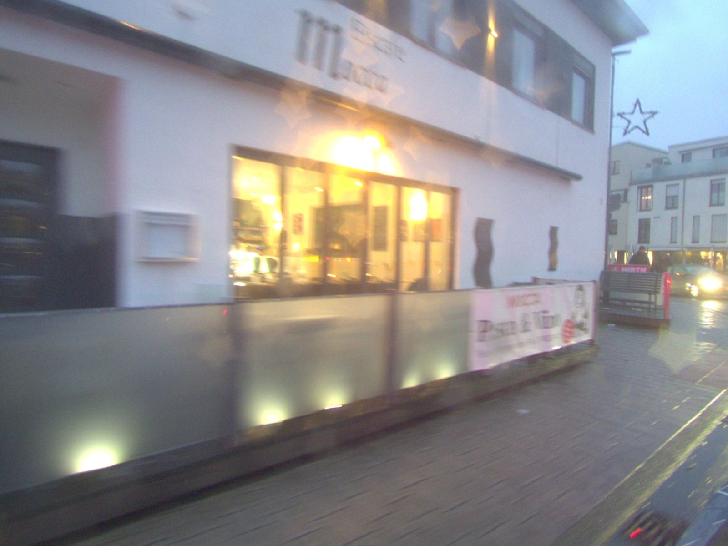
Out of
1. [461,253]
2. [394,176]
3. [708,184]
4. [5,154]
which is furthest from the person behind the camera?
[708,184]

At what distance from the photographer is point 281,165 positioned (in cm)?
558

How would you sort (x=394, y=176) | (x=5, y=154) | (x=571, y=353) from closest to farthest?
(x=5, y=154)
(x=394, y=176)
(x=571, y=353)

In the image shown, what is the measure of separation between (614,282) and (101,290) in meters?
12.1

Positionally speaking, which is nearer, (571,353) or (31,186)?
(31,186)

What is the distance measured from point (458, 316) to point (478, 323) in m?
0.21

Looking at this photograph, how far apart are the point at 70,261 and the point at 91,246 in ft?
0.84

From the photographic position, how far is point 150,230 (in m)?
4.57

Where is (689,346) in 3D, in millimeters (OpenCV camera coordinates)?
(5528, 1209, 7610)

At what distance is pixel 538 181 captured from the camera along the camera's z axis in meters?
9.80

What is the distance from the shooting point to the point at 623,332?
8932 millimetres

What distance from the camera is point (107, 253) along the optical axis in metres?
4.69

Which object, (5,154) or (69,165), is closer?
(5,154)

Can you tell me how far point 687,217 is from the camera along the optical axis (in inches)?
1664

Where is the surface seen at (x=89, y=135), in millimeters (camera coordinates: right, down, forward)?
(-3080, -1488, 5106)

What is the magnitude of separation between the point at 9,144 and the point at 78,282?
4.94 feet

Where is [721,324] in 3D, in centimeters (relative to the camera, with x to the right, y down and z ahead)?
(784, 107, 980)

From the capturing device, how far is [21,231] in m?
4.77

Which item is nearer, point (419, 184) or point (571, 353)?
point (419, 184)

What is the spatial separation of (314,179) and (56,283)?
20.0ft

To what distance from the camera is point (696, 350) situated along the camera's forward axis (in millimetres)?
7432

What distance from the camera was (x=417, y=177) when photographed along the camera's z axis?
7191mm

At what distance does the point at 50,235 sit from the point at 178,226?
4.90 ft
